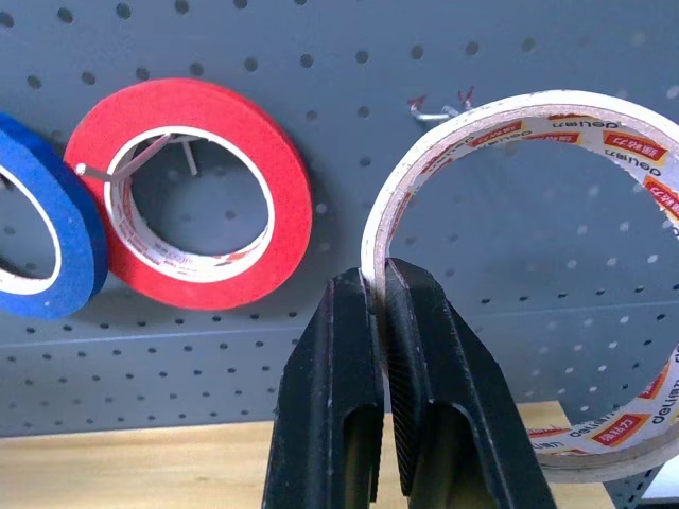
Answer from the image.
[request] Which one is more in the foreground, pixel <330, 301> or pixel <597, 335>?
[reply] pixel <330, 301>
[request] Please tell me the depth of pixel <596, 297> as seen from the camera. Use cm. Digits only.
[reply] 26.5
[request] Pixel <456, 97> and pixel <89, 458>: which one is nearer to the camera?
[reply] pixel <456, 97>
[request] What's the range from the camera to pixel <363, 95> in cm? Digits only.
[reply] 18.9
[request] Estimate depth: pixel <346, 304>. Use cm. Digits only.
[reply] 7.6
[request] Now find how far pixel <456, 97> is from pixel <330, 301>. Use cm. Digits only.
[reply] 15.0
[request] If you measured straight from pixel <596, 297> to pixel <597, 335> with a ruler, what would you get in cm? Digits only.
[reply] 3.7
